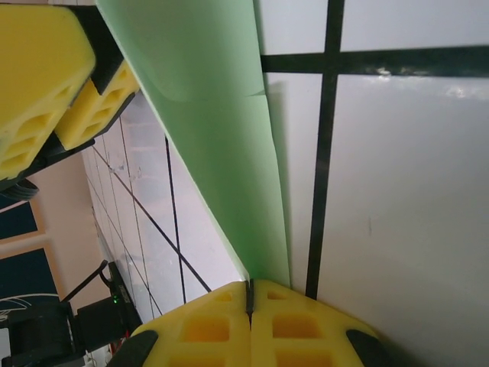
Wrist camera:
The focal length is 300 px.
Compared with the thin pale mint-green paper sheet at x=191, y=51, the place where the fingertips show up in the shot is lower.
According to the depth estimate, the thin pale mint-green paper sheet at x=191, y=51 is 7.1 cm from the camera.
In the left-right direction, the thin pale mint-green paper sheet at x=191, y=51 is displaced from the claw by 1.5 cm to the left.
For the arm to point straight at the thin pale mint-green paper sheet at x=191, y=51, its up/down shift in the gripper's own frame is 6.9 cm up.
